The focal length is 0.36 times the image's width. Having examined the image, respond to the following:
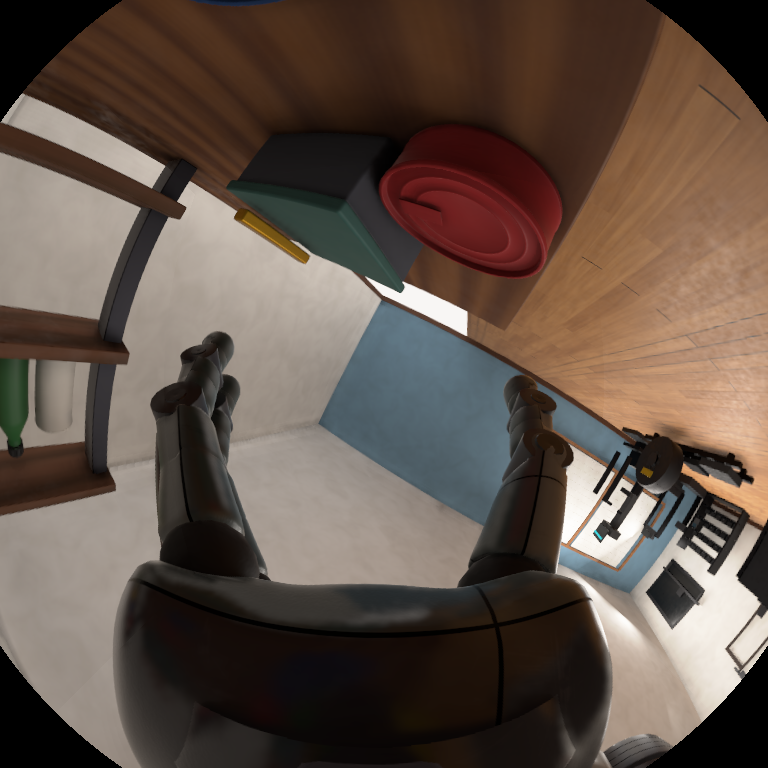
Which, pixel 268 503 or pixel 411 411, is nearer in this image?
pixel 268 503

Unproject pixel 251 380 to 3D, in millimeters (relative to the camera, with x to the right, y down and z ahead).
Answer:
(-1797, -47, 3510)

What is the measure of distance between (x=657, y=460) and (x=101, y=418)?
4290 millimetres

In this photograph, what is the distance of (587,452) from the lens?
177.93 inches

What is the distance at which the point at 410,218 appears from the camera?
145 mm

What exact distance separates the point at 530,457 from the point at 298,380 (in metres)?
4.783

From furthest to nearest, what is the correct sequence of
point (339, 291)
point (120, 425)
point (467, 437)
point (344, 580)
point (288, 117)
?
point (467, 437)
point (339, 291)
point (344, 580)
point (120, 425)
point (288, 117)

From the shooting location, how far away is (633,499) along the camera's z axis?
341.9 centimetres

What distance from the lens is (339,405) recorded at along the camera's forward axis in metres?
6.117

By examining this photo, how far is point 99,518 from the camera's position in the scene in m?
1.295

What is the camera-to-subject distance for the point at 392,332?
5790 mm

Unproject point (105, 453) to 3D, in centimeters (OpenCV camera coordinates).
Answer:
(-44.3, 11.1, 27.7)

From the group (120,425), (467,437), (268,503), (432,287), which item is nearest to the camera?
(432,287)

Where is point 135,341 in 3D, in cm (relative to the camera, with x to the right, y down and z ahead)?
(-215.0, -36.8, 173.0)

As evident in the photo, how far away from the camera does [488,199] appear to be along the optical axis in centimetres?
9.1

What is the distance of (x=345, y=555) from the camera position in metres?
2.820

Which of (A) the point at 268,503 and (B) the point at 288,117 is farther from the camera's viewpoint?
(A) the point at 268,503

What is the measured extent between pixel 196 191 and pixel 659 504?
9.373 metres

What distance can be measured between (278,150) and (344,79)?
7.7 centimetres

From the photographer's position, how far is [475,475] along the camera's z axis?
5262 millimetres

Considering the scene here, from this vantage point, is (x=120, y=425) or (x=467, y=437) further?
(x=467, y=437)

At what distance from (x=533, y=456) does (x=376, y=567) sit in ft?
11.532

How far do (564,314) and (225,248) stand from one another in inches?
118.77
